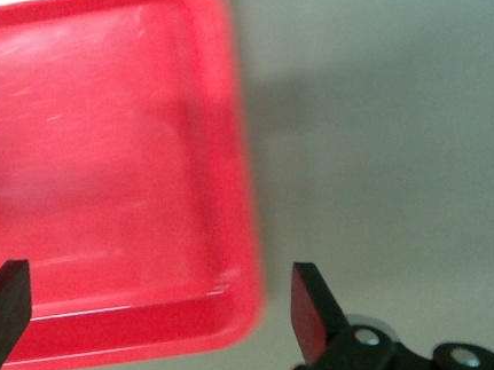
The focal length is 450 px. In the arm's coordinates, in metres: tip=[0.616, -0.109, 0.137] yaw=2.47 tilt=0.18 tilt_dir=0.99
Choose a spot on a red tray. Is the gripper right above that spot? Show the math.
Red tray: pixel (83, 86)
Spot straight below the gripper: (170, 159)
Gap right in the picture ≈ -0.053 m
Gap up in the picture ≈ 0.052 m
Picture right, in the arm's axes = (cos(yaw), sin(yaw)) = (cos(2.47), sin(2.47)) = (-0.783, 0.622)
Picture up, in the arm's axes = (-sin(yaw), cos(yaw)) = (-0.622, -0.783)
Move = gap right × picture right + gap up × picture up = -0.053 × (-0.783, 0.622) + 0.052 × (-0.622, -0.783) = (0.009, -0.074) m
Target = tip + move = (0.616, -0.109) + (0.009, -0.074) = (0.625, -0.183) m
Length of the move = √(0.009² + (-0.074)²) = 0.075 m
Lined up (within 0.02 m)? 0.075 ≥ 0.02, so no
